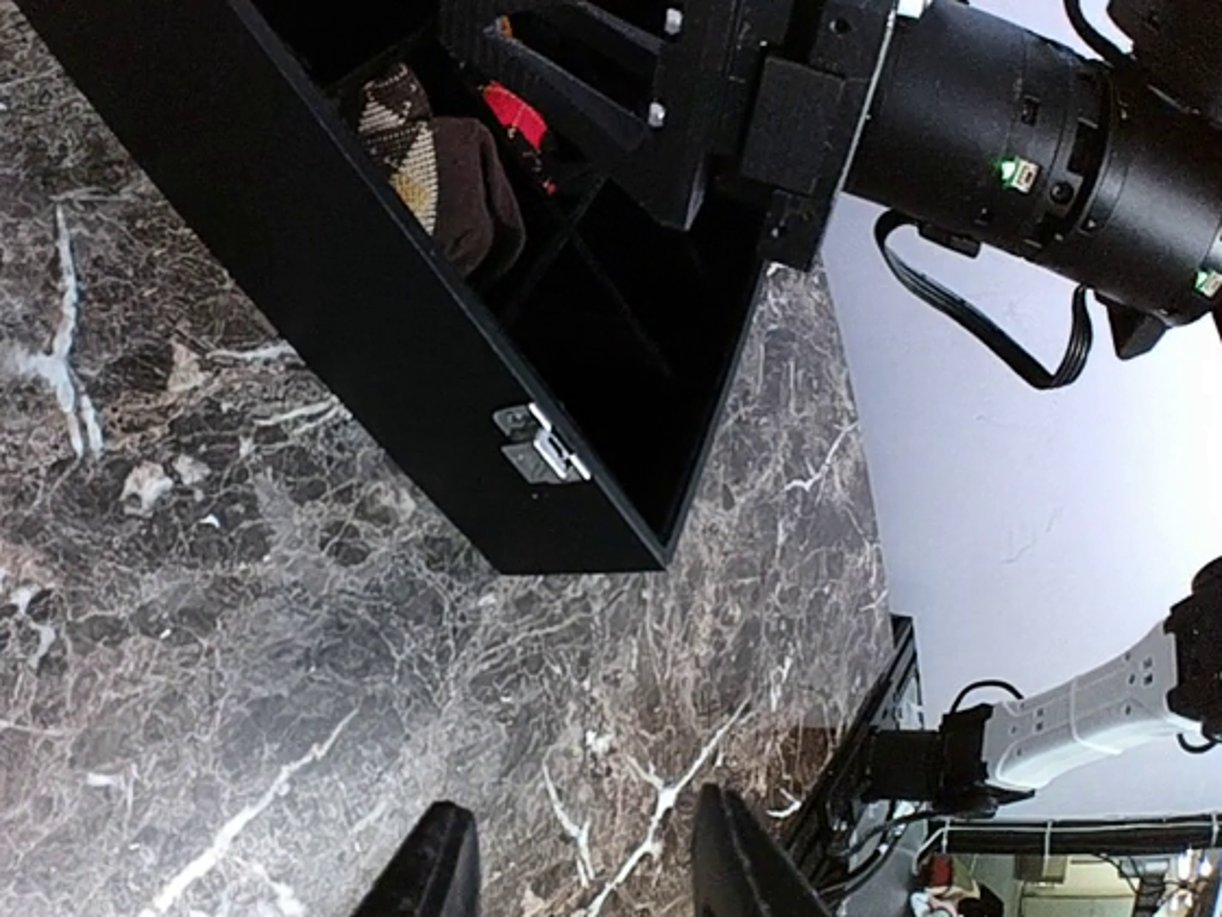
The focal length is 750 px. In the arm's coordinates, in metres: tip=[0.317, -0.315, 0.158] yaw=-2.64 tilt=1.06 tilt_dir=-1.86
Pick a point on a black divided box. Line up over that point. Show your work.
Black divided box: pixel (547, 397)
Where the gripper would land: (178, 709)
Offset right in the picture ~ 0.070 m
Offset up in the picture ~ 0.090 m
Picture right, in the arm's axes = (cos(yaw), sin(yaw)) = (cos(-2.64), sin(-2.64)) = (-0.877, -0.481)
Picture up, in the arm's axes = (-sin(yaw), cos(yaw)) = (0.481, -0.877)
Move = offset right * picture right + offset up * picture up = 0.070 * (-0.877, -0.481) + 0.090 * (0.481, -0.877) = (-0.018, -0.113) m
Goal = tip + move = (0.317, -0.315) + (-0.018, -0.113) = (0.299, -0.428) m
Length of the move = sqrt((-0.018)**2 + (-0.113)**2) = 0.114 m
Lined up already (within 0.02 m)? 0.114 >= 0.02, so no
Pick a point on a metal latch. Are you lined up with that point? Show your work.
Metal latch: pixel (536, 451)
Where the gripper would land: (178, 709)
Offset right in the picture ~ 0.068 m
Offset up in the picture ~ 0.074 m
Picture right, in the arm's axes = (cos(yaw), sin(yaw)) = (cos(-2.64), sin(-2.64)) = (-0.877, -0.481)
Picture up, in the arm's axes = (-sin(yaw), cos(yaw)) = (0.481, -0.877)
Move = offset right * picture right + offset up * picture up = 0.068 * (-0.877, -0.481) + 0.074 * (0.481, -0.877) = (-0.024, -0.098) m
Goal = tip + move = (0.317, -0.315) + (-0.024, -0.098) = (0.293, -0.413) m
Length of the move = sqrt((-0.024)**2 + (-0.098)**2) = 0.101 m
Lined up (within 0.02 m)? 0.101 >= 0.02, so no
